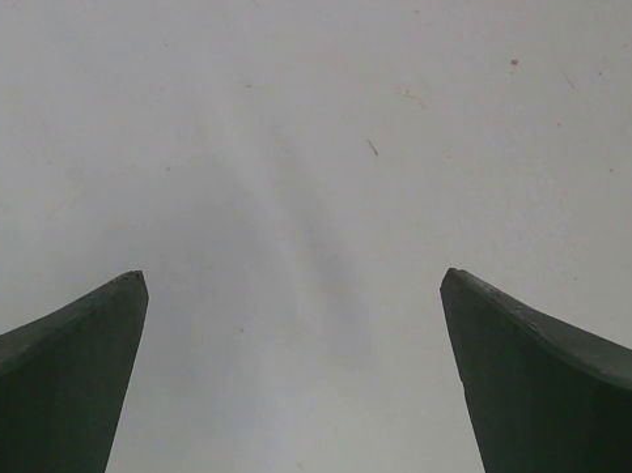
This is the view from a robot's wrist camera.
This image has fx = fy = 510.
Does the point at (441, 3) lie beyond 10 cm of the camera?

Yes

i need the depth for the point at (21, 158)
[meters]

Approx. 0.28 m

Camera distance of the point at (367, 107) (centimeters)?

Approx. 31 cm

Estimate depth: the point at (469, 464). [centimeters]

Approx. 29 cm

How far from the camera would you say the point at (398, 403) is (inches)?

Approx. 12 in

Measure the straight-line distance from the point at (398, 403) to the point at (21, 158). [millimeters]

Approx. 255 mm

